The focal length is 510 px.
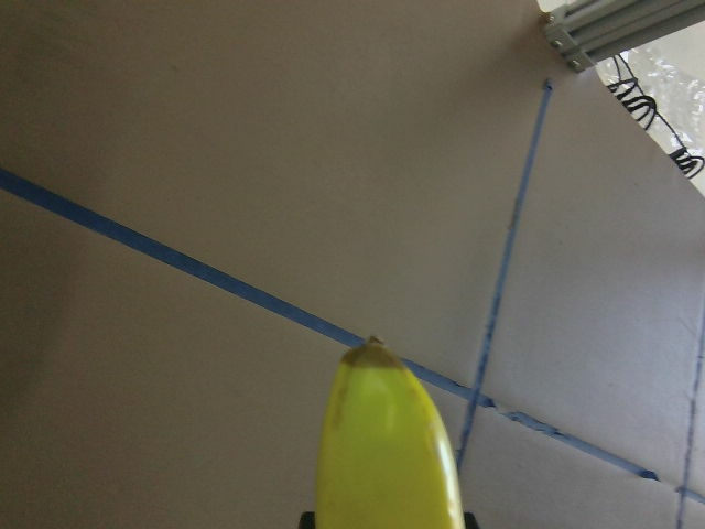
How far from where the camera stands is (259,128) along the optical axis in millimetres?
358

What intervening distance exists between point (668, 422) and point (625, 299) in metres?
0.222

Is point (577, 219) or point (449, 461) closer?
point (449, 461)

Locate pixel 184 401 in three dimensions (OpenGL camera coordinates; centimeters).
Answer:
(-10.7, -8.5, -32.6)

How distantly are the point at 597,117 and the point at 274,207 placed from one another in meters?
0.468

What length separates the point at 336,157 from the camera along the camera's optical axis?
397 mm

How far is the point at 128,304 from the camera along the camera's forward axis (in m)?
0.307

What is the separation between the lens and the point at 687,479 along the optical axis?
0.777 meters

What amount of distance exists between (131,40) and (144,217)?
107 mm

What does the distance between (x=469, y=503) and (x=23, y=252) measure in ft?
1.392

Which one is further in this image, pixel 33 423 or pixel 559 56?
pixel 559 56

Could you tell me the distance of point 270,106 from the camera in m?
0.364

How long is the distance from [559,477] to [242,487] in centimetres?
39.0

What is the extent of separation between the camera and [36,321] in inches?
10.97

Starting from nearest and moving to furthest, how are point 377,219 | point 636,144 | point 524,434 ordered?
point 377,219 → point 524,434 → point 636,144

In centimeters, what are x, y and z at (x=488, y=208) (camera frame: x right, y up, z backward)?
(13.4, 5.8, -50.7)

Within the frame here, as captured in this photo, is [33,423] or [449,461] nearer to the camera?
[449,461]

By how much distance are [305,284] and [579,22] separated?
42.6cm

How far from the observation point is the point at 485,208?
50.3cm

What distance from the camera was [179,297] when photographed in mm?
325

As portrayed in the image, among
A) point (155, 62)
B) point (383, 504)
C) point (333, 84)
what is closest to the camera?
point (383, 504)

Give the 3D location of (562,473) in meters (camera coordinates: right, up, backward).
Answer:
(0.236, -0.232, -0.577)

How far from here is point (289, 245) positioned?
37.2 cm
